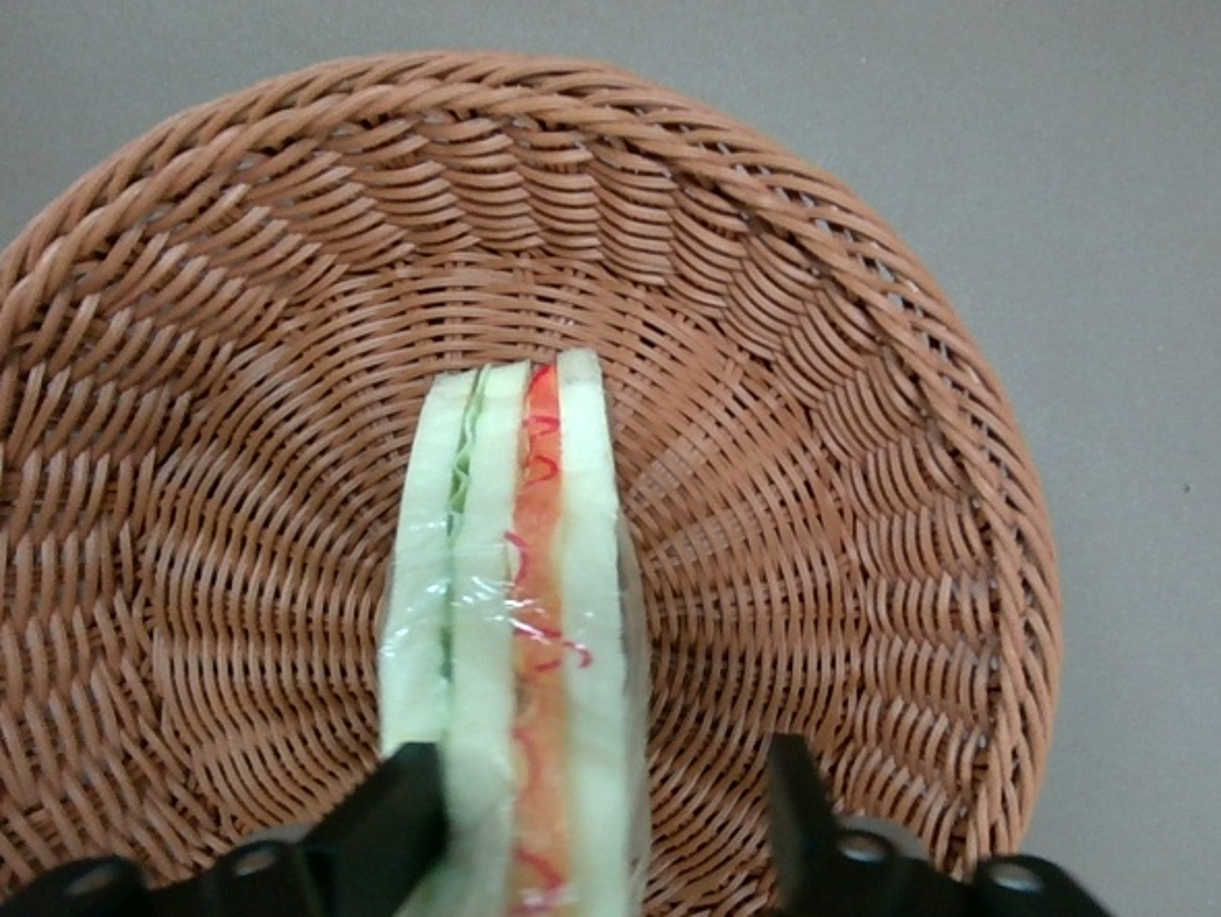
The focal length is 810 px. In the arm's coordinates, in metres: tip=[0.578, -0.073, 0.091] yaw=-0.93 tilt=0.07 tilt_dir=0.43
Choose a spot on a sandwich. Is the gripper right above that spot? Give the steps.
Sandwich: pixel (520, 686)
Where the gripper would land: (608, 764)
Offset right in the image ≈ -0.017 m
Offset up in the image ≈ 0.018 m
Image right, in the arm's axes = (cos(yaw), sin(yaw)) = (cos(-0.93), sin(-0.93)) = (0.598, -0.802)
Image up, in the arm's axes = (-sin(yaw), cos(yaw)) = (0.802, 0.598)
Move = offset right · image right + offset up · image up = -0.017 · (0.598, -0.802) + 0.018 · (0.802, 0.598) = (0.004, 0.024) m
New position = tip + move = (0.578, -0.073) + (0.004, 0.024) = (0.582, -0.049) m
Length of the move = √(0.004² + 0.024²) = 0.024 m
Lined up (within 0.02 m)? 0.024 ≥ 0.02, so no
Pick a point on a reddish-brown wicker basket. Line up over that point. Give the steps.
Reddish-brown wicker basket: pixel (189, 412)
Where the gripper would land: (608, 764)
Offset right in the image ≈ -0.123 m
Offset up in the image ≈ 0.074 m
Image right, in the arm's axes = (cos(yaw), sin(yaw)) = (cos(-0.93), sin(-0.93)) = (0.598, -0.802)
Image up, in the arm's axes = (-sin(yaw), cos(yaw)) = (0.802, 0.598)
Move = offset right · image right + offset up · image up = -0.123 · (0.598, -0.802) + 0.074 · (0.802, 0.598) = (-0.014, 0.143) m
New position = tip + move = (0.578, -0.073) + (-0.014, 0.143) = (0.564, 0.070) m
Length of the move = √((-0.014)² + 0.143²) = 0.144 m
Lined up before the move (within 0.02 m)? 0.144 ≥ 0.02, so no
